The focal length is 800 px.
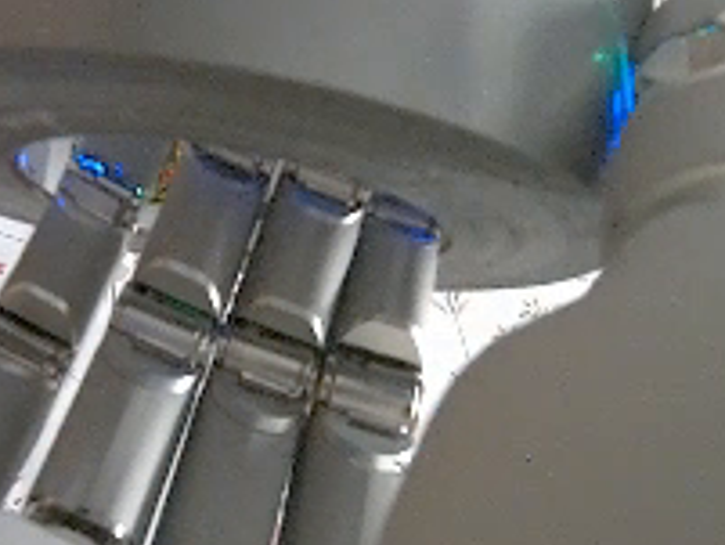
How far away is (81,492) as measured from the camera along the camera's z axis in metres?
0.098

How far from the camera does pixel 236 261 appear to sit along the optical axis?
123 millimetres

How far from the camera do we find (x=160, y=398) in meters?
0.110

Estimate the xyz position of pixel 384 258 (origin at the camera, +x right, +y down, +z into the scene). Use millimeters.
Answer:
(3, -2, 130)

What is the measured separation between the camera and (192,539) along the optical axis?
4.03 inches

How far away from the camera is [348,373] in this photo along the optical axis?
120 mm

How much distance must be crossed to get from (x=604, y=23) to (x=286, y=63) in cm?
4.3

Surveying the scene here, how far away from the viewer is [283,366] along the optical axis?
11.8cm

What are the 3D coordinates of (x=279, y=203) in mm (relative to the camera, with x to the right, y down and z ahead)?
(-14, -10, 129)

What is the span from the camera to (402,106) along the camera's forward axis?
88 mm

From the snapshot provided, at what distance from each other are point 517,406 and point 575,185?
0.049m

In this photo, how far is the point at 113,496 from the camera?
10.0cm

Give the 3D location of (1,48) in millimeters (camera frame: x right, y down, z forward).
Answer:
(-40, -23, 86)

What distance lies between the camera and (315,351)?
0.121 m
